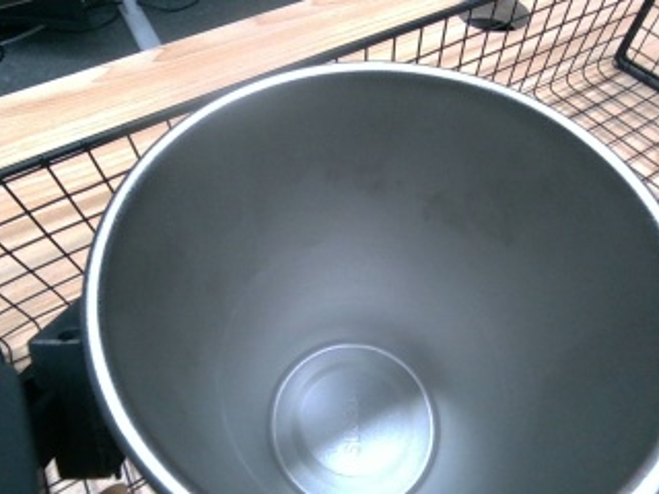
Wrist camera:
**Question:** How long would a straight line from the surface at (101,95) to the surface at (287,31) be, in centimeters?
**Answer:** They're about 12.7 centimeters apart.

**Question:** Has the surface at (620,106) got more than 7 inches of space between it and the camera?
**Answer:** Yes

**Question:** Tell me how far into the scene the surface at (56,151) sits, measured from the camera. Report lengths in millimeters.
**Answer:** 132 millimeters from the camera.

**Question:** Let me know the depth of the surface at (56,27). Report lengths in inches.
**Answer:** 55.5 inches.

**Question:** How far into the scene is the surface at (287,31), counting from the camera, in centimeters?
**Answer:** Approximately 30.2 centimeters.

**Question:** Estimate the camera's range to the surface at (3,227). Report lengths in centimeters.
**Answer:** Close to 21.0 centimeters.

